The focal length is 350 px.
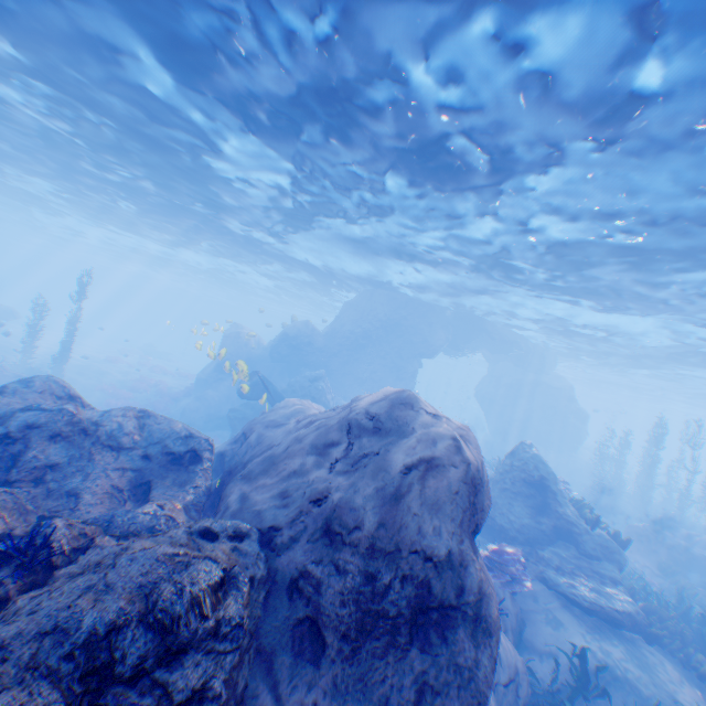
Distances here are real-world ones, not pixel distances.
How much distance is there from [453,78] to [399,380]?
23974mm

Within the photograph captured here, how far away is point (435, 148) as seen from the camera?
34.1 ft

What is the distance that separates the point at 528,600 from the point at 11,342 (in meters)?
42.7

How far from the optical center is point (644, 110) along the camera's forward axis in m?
7.47

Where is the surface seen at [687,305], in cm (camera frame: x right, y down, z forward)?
(1565, -224, 1650)

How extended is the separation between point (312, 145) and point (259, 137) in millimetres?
1978

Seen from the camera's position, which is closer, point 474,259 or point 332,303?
point 474,259

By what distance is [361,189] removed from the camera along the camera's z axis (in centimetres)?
1390

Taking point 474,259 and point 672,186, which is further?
point 474,259

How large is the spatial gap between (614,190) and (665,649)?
511 inches

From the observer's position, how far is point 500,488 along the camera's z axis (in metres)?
14.0

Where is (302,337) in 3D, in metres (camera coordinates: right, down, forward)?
(-3.93, -1.25, 27.62)

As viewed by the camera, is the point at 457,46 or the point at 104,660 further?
the point at 457,46

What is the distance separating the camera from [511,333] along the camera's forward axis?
103 feet

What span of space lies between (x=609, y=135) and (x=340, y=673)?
37.6 ft

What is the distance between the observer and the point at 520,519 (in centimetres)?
1288

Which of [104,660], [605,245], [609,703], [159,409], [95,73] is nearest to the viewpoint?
[104,660]

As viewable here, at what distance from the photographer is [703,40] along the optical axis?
5.93m

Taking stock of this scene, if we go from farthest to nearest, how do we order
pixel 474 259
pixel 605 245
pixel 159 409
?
pixel 159 409, pixel 474 259, pixel 605 245

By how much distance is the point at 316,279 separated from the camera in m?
32.5

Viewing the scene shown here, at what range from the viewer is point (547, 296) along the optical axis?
2039 centimetres

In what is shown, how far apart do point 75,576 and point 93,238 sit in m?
52.0

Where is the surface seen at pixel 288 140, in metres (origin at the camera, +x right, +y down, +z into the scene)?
(-2.19, -7.20, 11.96)
